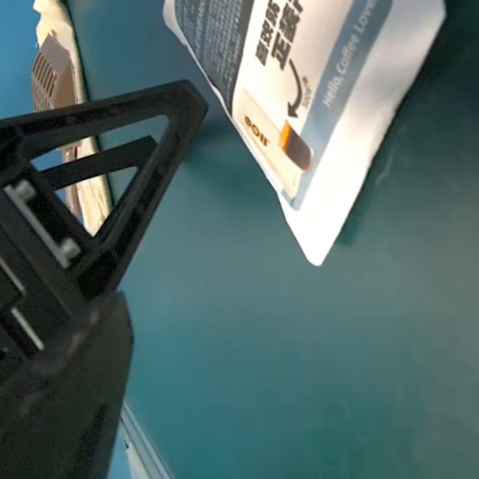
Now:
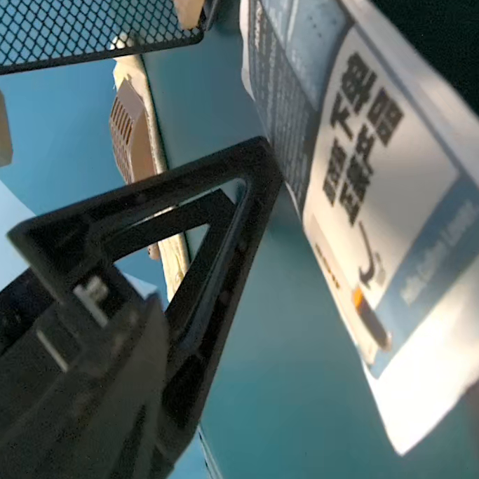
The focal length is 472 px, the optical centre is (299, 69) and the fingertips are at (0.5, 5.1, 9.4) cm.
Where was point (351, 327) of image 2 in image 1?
[275, 174]
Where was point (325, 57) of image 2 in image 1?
out of view
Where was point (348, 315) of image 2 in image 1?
[274, 164]
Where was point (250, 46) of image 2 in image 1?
out of view
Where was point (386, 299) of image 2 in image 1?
[311, 116]
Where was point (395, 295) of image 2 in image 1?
[318, 106]
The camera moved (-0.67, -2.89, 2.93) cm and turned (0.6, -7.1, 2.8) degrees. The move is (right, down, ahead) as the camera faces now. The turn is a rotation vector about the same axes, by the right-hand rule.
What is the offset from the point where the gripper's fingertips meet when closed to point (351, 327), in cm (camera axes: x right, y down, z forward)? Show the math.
Same point in image 1: (275, 174)
Lens distortion: small
Corrected for the turn = (275, 174) rotated by (-0.6, 7.1, -2.8) degrees = (339, 179)
Disparity in y = 179 − 327 = -148 px
Pixels from centre = 179 − 69 = 110 px
Depth = (focal length × move down − pixels from centre × move ahead) / disparity = (472 × (-2.89) − 110 × 2.93) / (-148) = (-1364.08 − 322.3) / (-148) = -1686.38 / (-148) = 11.4 cm
Right of the camera ≈ 1.3 cm
Down from the camera ≈ 5.8 cm
Offset = (right, down, depth) − fingertips = (1.3, 5.8, 11.4) − (0.5, 5.1, 9.4) = (0.8, 0.7, 2.0) cm
Would the fingertips close on that exact spot? maybe
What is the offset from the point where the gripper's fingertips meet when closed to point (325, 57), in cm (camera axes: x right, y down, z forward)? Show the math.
Same point in image 1: out of view, so can't triangulate
Estimated depth ≈ 10.7 cm
Right of the camera = (x − centre x) × depth / focal length = (325 − 299) × 10.7 / 472 = 0.6 cm
Down from the camera = (y − centre y) × depth / focal length = (57 − 69) × 10.7 / 472 = -0.3 cm
Offset = (right, down, depth) − fingertips = (0.6, -0.3, 10.7) − (0.5, 5.1, 9.4) = (0.1, -5.4, 1.3) cm
Would the fingertips close on that exact spot? no
